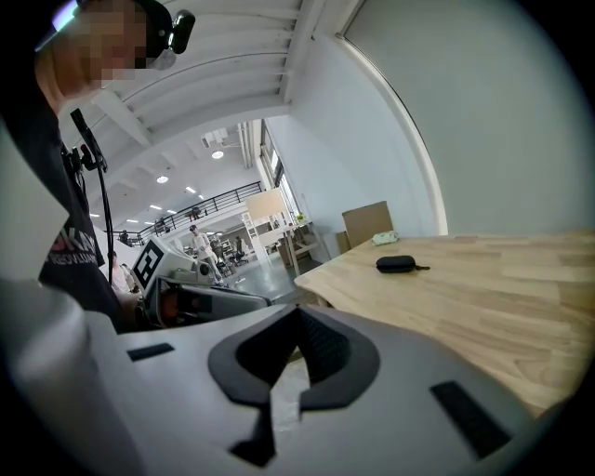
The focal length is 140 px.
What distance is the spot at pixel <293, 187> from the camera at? 2665 mm
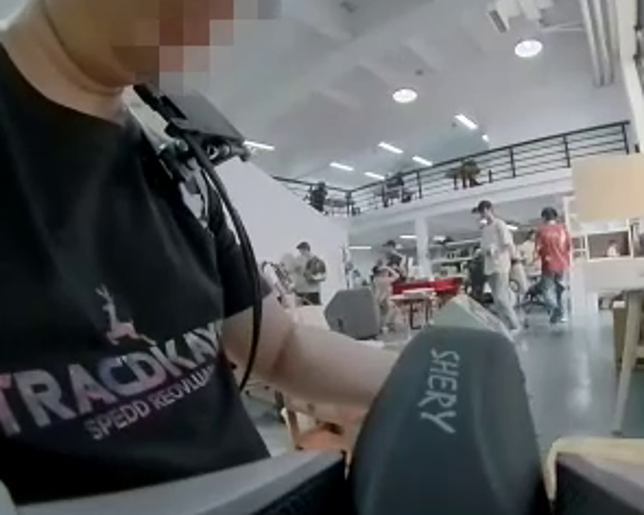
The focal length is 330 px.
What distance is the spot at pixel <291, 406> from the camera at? 2037 mm
